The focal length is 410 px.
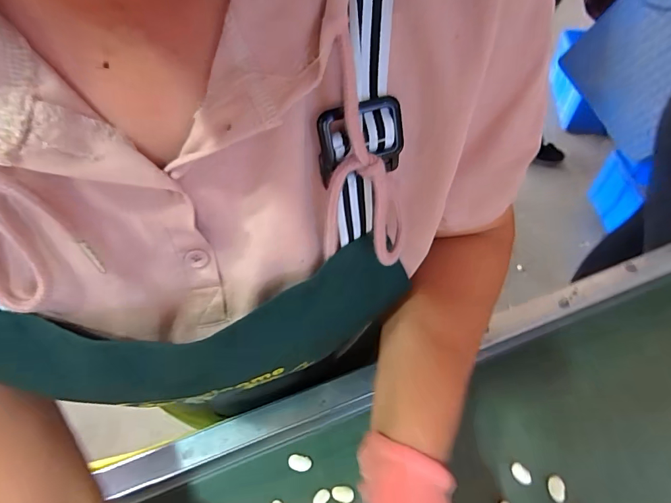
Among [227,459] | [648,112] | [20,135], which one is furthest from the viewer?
[648,112]

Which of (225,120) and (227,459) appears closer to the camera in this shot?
(225,120)

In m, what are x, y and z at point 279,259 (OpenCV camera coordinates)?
(-0.028, 0.004, 0.205)

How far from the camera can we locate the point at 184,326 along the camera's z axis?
0.741 feet

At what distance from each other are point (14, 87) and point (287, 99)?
0.317 feet

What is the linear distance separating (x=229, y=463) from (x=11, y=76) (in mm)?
355

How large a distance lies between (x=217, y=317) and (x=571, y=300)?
41.6 centimetres

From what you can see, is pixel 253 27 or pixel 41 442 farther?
pixel 41 442

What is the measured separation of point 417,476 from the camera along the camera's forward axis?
225 millimetres

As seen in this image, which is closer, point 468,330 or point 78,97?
point 78,97

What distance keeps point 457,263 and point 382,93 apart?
6.08 inches

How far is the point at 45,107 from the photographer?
0.481ft

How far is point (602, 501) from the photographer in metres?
0.36

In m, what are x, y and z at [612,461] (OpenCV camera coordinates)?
(0.258, 0.196, 0.380)

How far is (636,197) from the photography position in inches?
52.64

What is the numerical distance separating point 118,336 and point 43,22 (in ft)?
0.46

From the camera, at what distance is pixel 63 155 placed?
150 millimetres

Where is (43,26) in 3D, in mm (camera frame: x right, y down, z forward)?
(-108, -84, 151)

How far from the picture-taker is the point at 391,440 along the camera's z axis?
24.6 cm

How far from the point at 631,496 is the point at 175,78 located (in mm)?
484

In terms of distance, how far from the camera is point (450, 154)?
20.6 centimetres

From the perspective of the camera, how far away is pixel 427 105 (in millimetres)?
191

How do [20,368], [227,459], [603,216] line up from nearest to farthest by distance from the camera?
[20,368] < [227,459] < [603,216]
